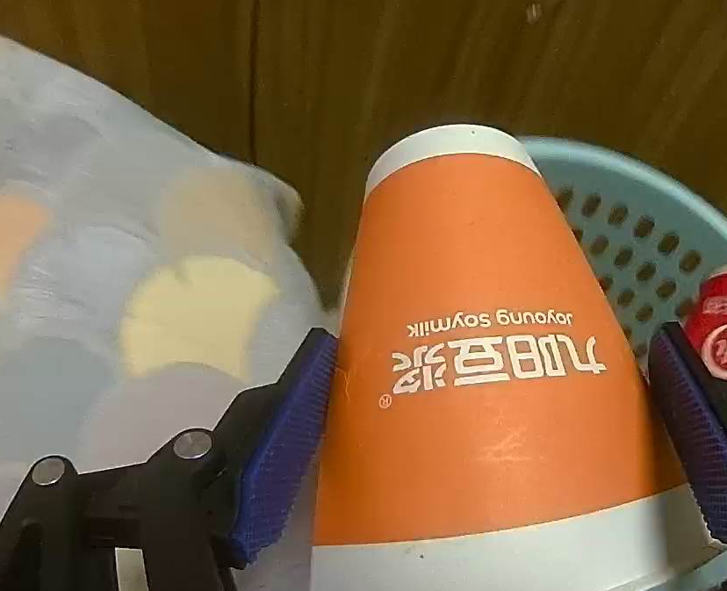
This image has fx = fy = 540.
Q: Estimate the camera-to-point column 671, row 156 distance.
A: About 60.4 centimeters.
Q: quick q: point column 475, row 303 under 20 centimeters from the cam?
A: yes
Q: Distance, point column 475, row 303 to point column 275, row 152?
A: 52.3 centimeters or so.
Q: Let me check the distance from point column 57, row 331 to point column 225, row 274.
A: It's about 6.3 centimeters.
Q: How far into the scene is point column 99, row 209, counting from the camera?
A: The camera is 18.5 centimeters from point column 99, row 209.
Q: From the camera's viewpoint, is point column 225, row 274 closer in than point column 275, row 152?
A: yes
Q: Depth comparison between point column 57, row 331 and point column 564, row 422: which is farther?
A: Point column 57, row 331, by depth.
